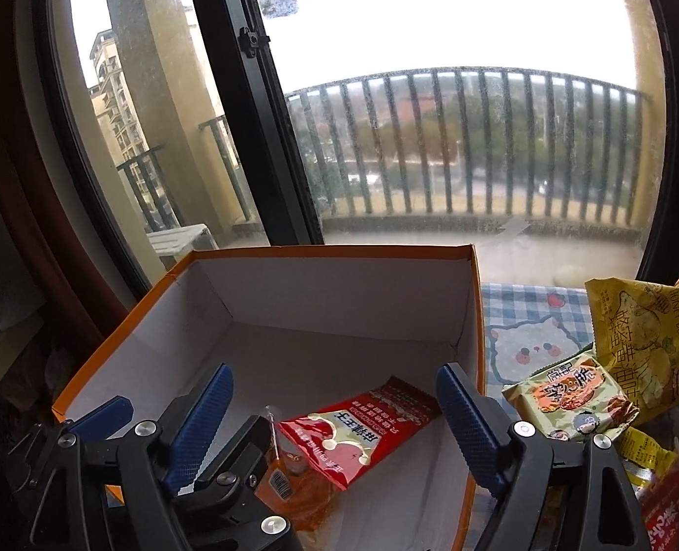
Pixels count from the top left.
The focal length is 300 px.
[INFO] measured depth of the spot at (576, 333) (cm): 23.9
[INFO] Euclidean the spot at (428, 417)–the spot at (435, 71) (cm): 45.8
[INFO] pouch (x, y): (296, 485)
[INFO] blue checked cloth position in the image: (532, 323)
